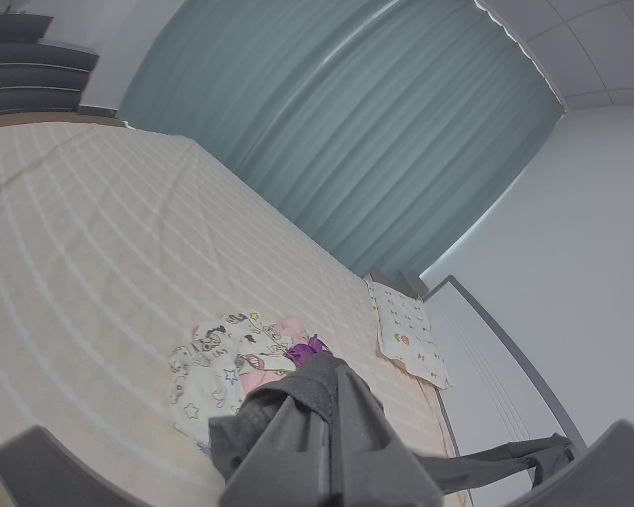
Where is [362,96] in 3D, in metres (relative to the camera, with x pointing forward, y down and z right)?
(1.278, -1.129, 0.314)

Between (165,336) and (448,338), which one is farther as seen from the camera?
(448,338)

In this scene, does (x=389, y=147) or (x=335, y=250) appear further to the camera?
(x=335, y=250)

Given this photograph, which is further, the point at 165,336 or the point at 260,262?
the point at 260,262

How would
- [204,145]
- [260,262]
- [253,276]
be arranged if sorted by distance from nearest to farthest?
[253,276]
[260,262]
[204,145]

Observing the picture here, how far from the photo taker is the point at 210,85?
1352 mm

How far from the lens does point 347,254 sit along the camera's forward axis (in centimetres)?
172.6

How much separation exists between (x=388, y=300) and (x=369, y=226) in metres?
0.659

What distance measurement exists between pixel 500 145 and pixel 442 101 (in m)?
0.603

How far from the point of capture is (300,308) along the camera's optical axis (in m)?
0.707

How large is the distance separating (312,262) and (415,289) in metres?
0.916

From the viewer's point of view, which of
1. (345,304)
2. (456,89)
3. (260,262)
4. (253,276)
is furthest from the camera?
(456,89)

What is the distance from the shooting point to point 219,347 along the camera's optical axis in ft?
1.039

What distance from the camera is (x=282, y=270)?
0.819 meters

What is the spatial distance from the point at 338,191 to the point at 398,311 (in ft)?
3.130

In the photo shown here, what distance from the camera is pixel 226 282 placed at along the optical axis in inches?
22.12

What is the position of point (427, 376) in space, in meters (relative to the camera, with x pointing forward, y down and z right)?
(0.796, 0.563, 0.500)

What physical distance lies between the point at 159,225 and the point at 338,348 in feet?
2.212

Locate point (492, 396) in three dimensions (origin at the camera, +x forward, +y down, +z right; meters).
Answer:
(0.577, 0.579, 0.705)

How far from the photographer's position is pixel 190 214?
2.171 feet

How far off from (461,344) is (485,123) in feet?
5.333

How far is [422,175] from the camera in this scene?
1422 millimetres

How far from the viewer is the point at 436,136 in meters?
1.300
